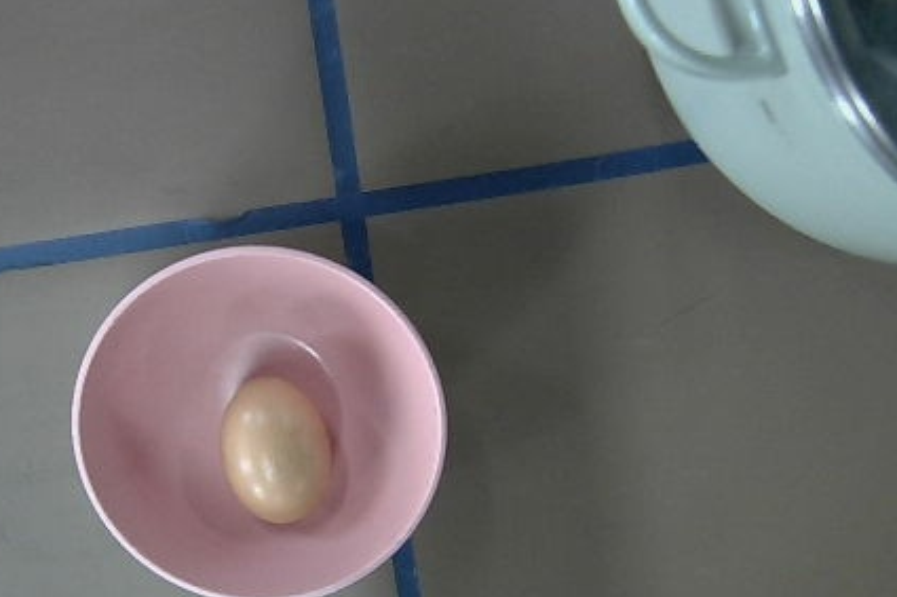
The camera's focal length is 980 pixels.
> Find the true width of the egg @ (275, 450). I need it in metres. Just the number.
0.043
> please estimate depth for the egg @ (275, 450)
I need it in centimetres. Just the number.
37.3
